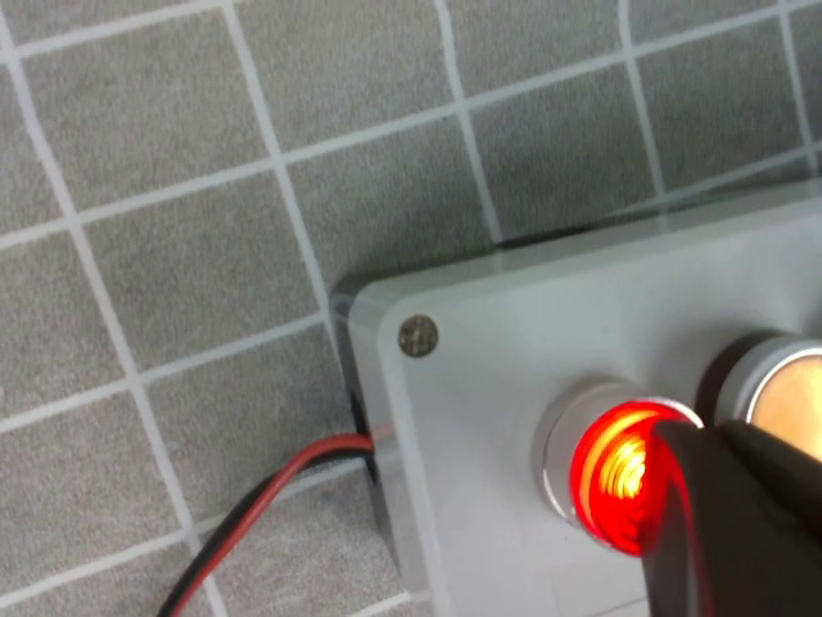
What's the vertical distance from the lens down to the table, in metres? 0.186 m.
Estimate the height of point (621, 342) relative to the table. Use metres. 0.064 m.
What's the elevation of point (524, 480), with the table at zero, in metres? 0.064 m.
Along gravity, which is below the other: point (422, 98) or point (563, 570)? Point (422, 98).
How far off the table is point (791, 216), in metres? 0.062 m.
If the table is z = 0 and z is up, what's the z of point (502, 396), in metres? 0.064 m.
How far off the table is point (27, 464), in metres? 0.000 m.
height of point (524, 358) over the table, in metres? 0.066 m.
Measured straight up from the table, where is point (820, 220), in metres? 0.063 m.
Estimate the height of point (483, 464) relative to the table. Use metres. 0.064 m.
